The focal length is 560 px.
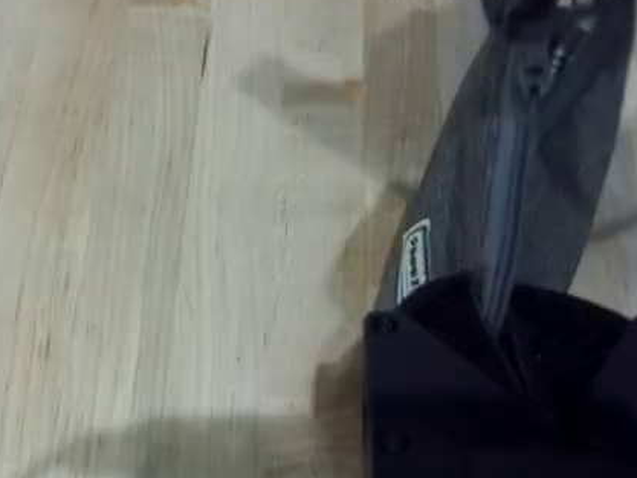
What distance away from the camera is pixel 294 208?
0.29 m

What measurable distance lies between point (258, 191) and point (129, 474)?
0.15 metres

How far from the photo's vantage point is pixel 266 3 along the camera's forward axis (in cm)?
34.3

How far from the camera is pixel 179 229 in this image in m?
0.29

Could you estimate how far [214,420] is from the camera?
0.829 ft

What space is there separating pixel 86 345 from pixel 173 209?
7.7 cm

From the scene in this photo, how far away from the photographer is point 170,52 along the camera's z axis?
32.7 cm

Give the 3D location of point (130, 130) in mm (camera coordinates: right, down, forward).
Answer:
(-100, -58, 307)

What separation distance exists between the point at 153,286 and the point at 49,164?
8.7 centimetres

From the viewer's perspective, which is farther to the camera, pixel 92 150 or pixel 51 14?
pixel 51 14

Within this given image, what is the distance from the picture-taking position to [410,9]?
34.8 centimetres

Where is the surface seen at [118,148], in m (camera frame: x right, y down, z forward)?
(-0.105, -0.047, 0.302)

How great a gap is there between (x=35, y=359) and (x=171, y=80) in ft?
0.53

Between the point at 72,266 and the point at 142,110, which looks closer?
the point at 72,266

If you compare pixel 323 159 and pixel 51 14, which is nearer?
pixel 323 159

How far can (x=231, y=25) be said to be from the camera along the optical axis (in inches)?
13.21

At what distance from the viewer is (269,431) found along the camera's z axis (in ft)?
0.83

